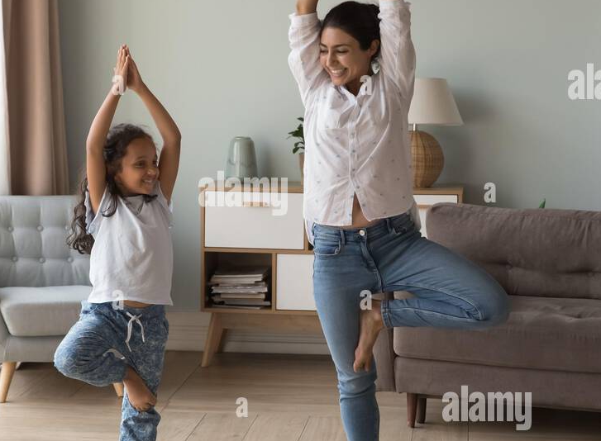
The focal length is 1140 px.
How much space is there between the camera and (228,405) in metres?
4.56

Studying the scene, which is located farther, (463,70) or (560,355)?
(463,70)

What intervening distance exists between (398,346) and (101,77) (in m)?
2.16

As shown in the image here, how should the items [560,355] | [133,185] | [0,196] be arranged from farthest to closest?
[0,196], [560,355], [133,185]

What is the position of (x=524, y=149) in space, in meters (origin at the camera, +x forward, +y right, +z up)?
(5.28, 1.02, 0.32)

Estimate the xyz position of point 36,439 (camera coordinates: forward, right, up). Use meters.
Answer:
(4.02, -0.94, -0.78)

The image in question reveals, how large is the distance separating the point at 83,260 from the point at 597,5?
2548 mm

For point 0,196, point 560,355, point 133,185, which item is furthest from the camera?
point 0,196

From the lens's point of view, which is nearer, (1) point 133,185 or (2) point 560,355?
(1) point 133,185

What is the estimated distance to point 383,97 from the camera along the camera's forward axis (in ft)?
9.97

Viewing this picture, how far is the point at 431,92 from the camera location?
4966mm

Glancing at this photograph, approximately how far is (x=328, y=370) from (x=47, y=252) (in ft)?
4.48

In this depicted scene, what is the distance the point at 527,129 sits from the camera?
5.27 metres

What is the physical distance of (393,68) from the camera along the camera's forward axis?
3036 millimetres

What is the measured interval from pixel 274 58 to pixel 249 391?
159cm

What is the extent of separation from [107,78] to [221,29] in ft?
1.96

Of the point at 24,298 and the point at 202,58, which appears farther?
the point at 202,58

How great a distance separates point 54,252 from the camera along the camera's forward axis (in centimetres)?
495

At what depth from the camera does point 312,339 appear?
5442mm

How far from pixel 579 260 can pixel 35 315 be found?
2139 millimetres

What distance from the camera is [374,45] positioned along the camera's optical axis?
3064 mm

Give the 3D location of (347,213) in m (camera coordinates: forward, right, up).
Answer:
(3.04, 0.12, 0.02)

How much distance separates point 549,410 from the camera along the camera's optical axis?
4.54 metres
